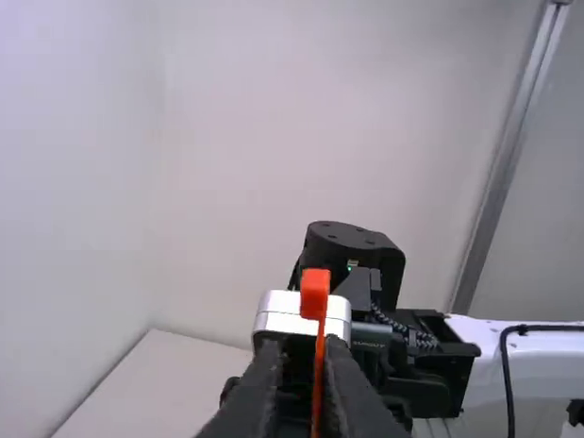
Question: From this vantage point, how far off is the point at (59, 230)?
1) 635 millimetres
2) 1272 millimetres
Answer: 1) 635 millimetres

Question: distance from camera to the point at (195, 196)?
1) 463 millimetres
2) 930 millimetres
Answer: 2) 930 millimetres

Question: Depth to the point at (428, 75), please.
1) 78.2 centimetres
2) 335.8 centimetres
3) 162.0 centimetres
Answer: 1) 78.2 centimetres

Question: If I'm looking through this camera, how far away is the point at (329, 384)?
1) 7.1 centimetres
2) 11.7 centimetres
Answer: 1) 7.1 centimetres

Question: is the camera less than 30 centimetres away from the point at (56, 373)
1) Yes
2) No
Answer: 2) No

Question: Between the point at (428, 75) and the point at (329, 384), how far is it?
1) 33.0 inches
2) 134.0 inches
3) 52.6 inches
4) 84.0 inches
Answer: 1) 33.0 inches

